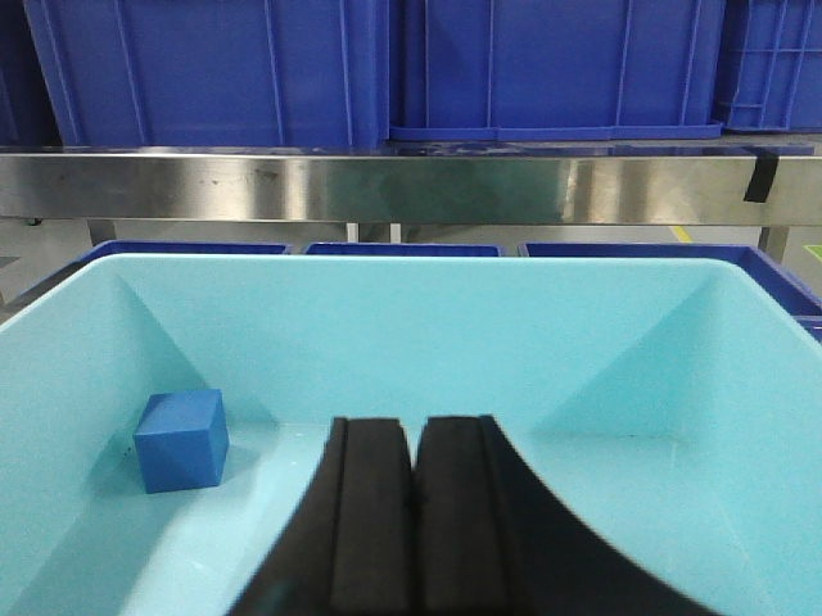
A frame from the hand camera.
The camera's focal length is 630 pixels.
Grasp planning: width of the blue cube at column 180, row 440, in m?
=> 0.046 meters
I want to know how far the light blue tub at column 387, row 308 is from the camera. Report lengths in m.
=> 0.331 meters
